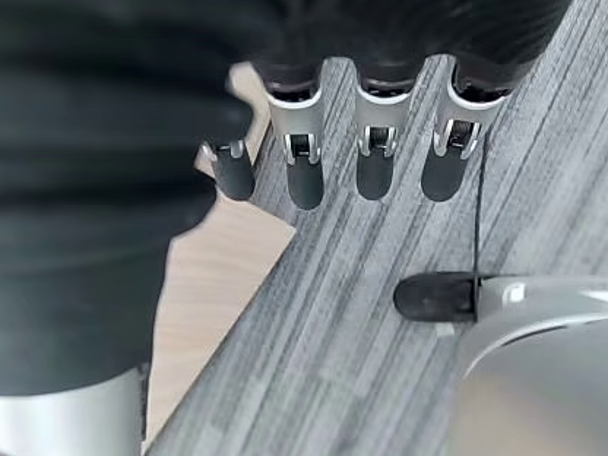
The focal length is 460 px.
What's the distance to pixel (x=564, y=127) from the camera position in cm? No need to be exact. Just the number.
59
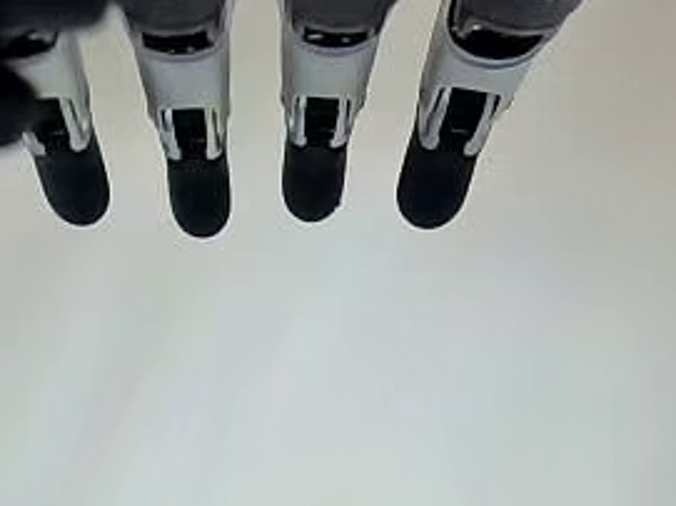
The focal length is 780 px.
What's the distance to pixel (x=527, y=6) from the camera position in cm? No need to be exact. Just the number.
12
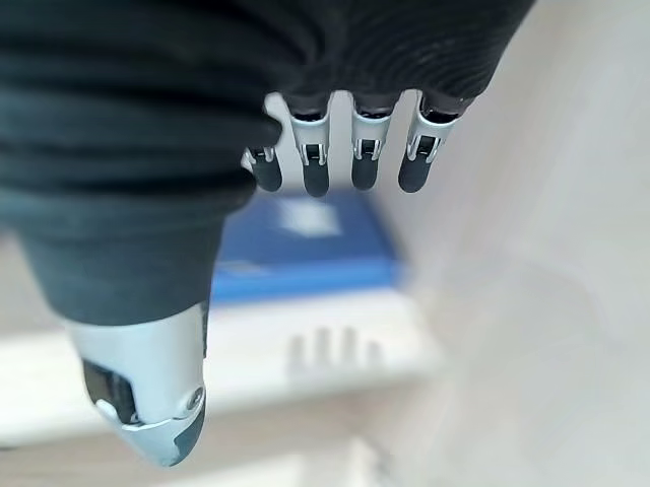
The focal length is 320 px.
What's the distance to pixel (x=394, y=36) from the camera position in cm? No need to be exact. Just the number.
6
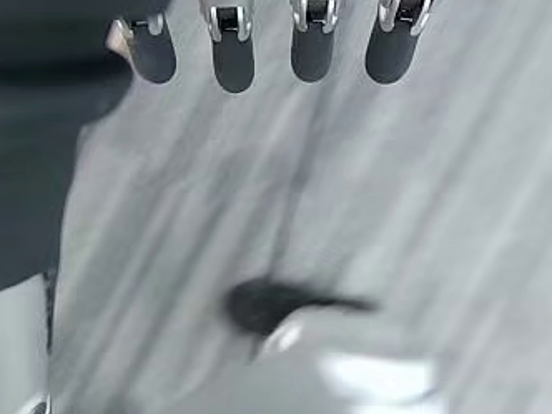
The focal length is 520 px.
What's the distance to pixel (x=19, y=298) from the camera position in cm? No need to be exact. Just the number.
7
